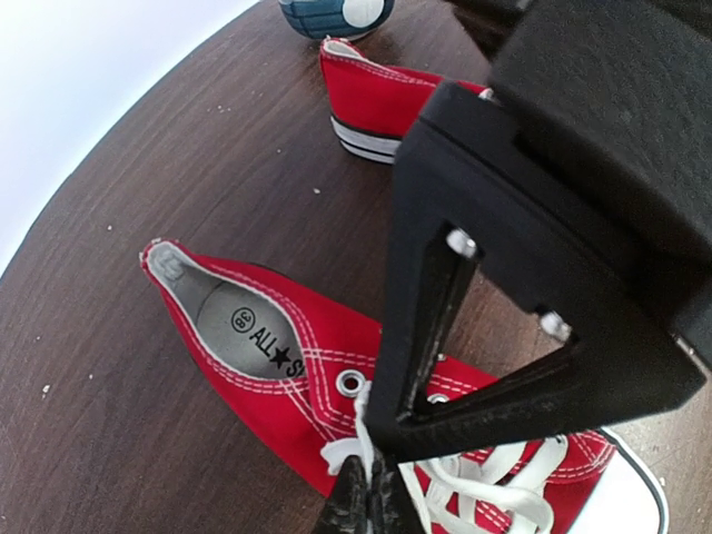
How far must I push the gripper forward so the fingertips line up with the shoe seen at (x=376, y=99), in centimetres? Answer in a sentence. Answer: Measured along the approach axis, the fingertips are short of the shoe seen at (x=376, y=99) by 15.9 centimetres.
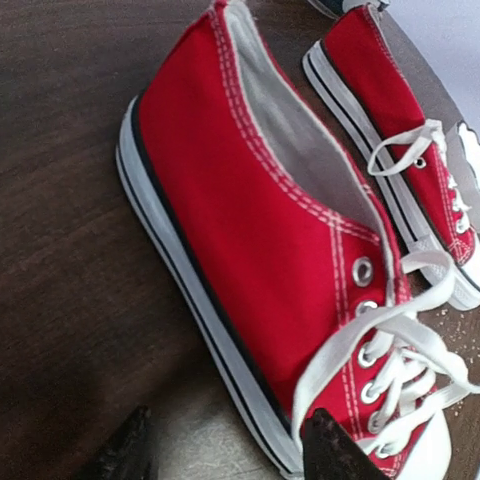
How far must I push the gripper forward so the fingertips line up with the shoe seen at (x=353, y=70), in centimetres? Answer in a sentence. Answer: Measured along the approach axis, the fingertips are short of the shoe seen at (x=353, y=70) by 17.9 centimetres.
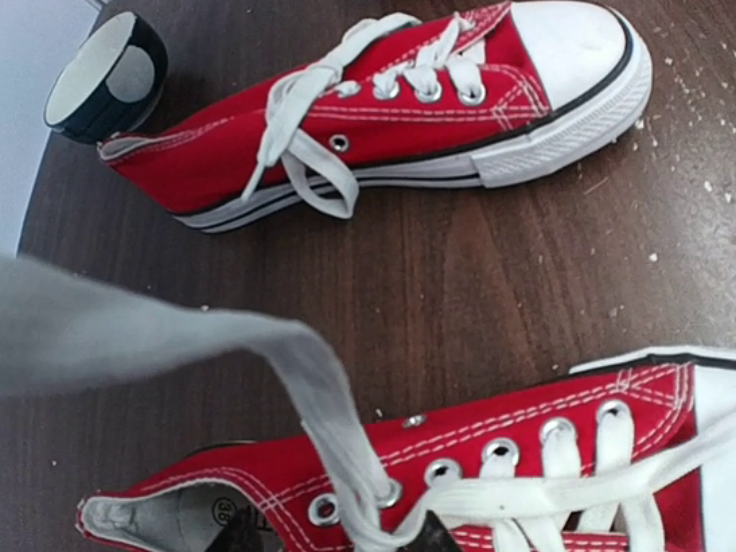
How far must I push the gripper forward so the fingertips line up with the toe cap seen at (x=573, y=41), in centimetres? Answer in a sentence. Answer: Measured along the approach axis, the fingertips are short of the toe cap seen at (x=573, y=41) by 9.7 centimetres.
